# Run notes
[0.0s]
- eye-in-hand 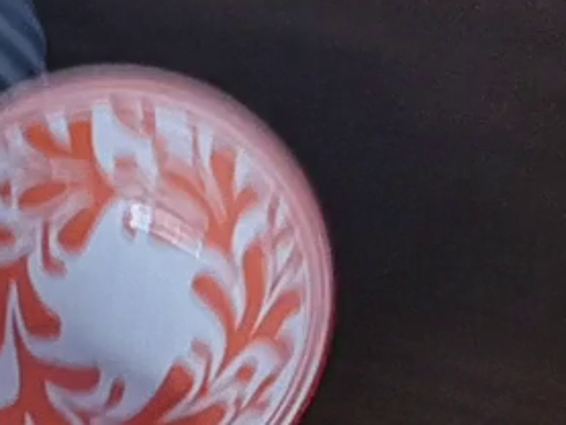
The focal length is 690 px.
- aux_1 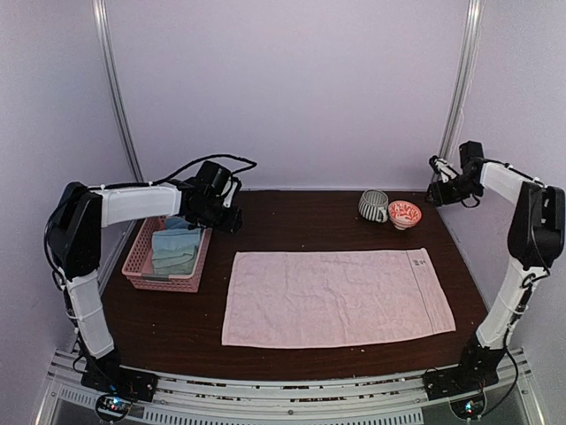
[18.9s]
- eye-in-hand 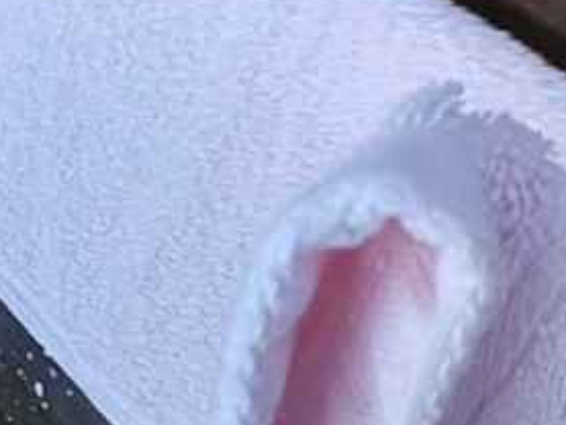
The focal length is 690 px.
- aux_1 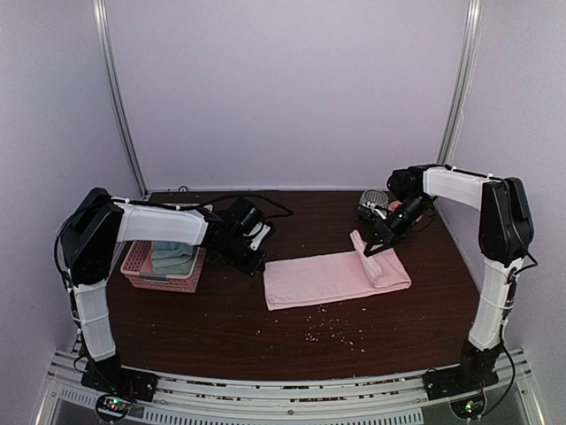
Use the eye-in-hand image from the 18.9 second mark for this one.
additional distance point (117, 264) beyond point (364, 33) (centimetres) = 4.3
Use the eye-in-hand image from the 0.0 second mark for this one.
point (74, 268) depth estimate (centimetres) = 20.3
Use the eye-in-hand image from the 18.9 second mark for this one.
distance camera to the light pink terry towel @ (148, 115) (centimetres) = 20.0
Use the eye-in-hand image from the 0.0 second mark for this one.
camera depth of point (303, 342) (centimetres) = 16.5
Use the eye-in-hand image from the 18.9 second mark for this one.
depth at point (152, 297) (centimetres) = 20.2
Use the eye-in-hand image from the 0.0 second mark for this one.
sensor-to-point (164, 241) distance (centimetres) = 20.6
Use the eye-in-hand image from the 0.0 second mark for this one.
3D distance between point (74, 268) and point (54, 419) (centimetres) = 4.7
